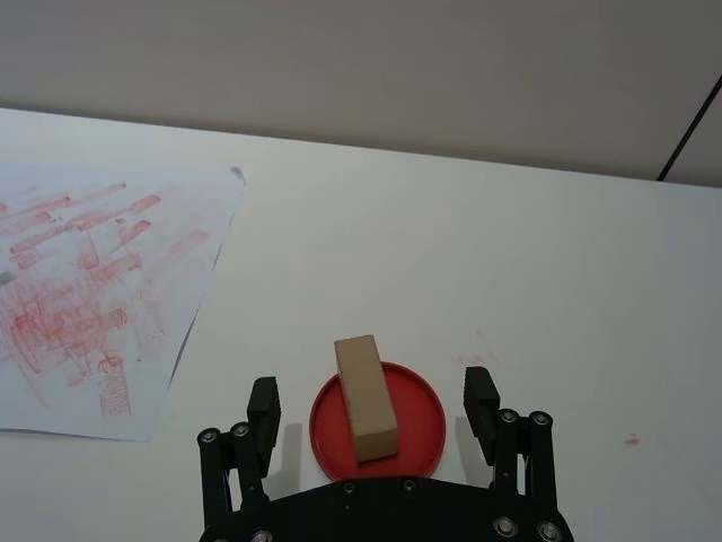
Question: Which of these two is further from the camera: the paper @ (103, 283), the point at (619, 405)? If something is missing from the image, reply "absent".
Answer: the paper @ (103, 283)

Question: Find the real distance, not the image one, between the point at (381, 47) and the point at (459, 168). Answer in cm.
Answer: roughly 10.1 centimetres

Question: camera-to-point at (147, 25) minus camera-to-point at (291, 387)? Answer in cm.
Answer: roughly 8.9 centimetres

